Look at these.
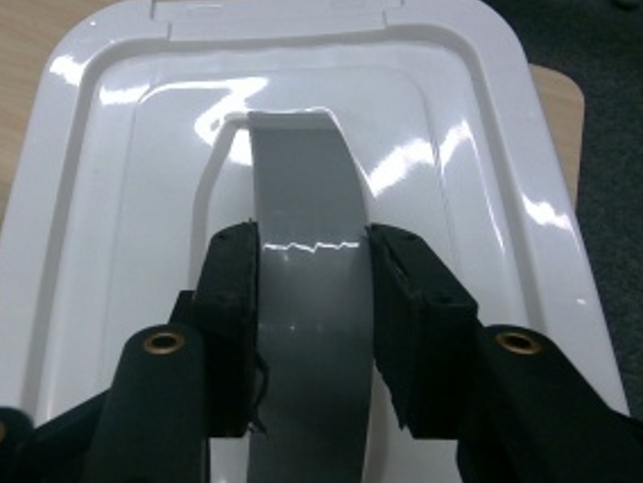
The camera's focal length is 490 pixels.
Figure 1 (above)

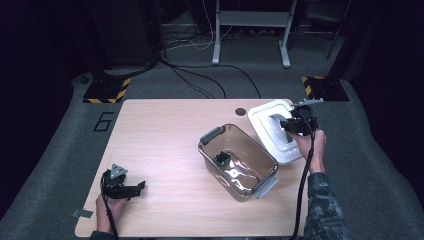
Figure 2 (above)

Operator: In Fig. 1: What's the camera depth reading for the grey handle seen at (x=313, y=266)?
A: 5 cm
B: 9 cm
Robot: B
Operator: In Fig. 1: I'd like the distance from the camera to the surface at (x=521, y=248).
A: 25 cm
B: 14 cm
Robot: B
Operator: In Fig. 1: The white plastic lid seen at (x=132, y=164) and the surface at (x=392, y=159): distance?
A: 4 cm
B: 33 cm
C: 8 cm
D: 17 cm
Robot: C
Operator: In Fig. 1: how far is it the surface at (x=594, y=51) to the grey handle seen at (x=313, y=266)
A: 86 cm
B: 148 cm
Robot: B
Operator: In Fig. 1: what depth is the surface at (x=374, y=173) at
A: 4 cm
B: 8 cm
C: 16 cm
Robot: C
